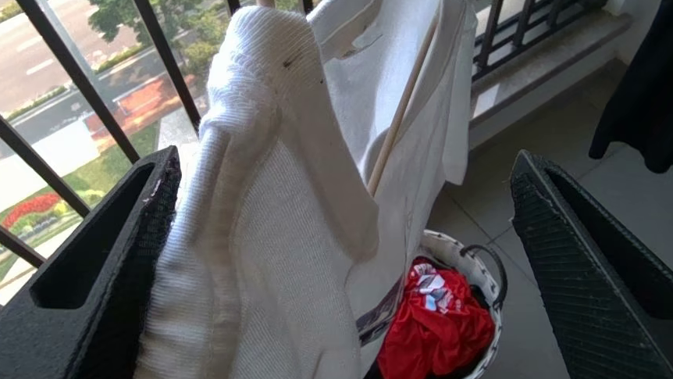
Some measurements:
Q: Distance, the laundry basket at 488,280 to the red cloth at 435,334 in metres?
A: Roughly 0.168 metres.
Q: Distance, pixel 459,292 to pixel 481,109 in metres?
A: Roughly 0.564 metres.
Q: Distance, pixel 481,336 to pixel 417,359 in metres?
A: Roughly 0.134 metres.
